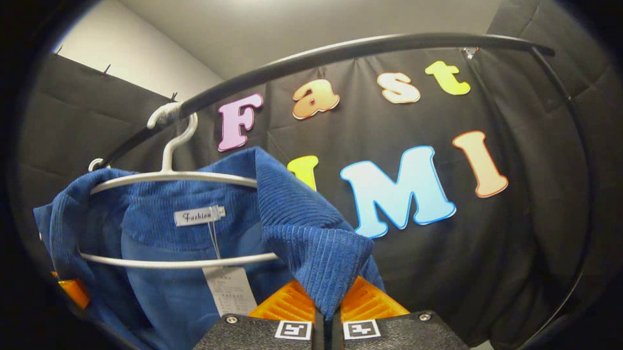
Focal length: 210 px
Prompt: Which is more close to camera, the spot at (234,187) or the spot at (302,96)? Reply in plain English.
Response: Going with the spot at (234,187).

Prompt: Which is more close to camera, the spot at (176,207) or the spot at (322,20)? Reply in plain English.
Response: Going with the spot at (176,207).

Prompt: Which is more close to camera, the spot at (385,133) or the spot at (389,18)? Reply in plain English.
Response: Going with the spot at (385,133).

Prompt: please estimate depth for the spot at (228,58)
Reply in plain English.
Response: Close to 1.902 m.

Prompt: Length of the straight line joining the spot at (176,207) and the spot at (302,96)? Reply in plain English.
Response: That's roughly 0.888 m.

